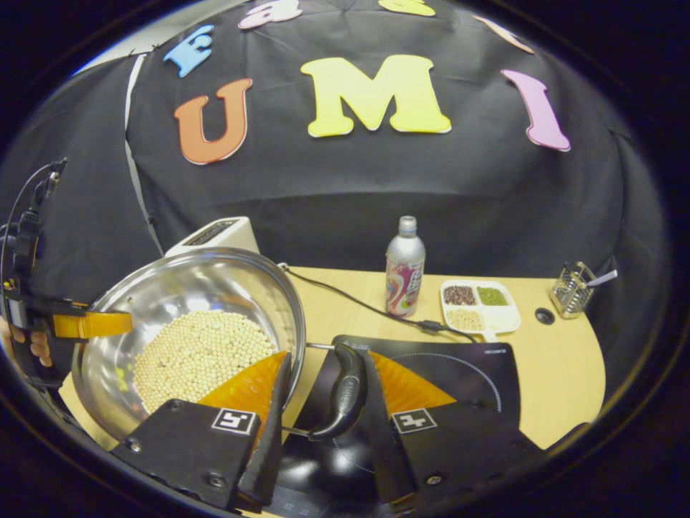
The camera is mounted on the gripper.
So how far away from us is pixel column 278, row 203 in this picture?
It's about 63.0 centimeters away.
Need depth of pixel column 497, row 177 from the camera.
46.3 centimeters.
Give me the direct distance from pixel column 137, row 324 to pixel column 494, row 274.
82.1 centimeters
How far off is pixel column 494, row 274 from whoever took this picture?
The camera is 59.3 centimeters from pixel column 494, row 274.
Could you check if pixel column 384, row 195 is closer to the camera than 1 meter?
Yes
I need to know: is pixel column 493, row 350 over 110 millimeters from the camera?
Yes
